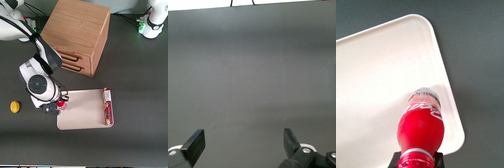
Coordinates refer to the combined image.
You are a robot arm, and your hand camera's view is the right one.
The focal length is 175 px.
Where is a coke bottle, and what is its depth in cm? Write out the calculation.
Pixel: (420, 125)
Edge pixels: (397, 138), (439, 147)
Size in pixels = √((439 - 397)² + (147 - 138)²) = 43 px
True size ≈ 4.0 cm
Depth = focal length · true size / size in pixels = 175 · 4.0 / 43 = 16.3 cm
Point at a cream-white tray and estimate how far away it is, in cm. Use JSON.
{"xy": [348, 84], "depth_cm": 31.4}
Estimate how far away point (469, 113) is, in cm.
33.3
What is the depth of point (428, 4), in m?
0.289
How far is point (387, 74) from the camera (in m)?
0.312
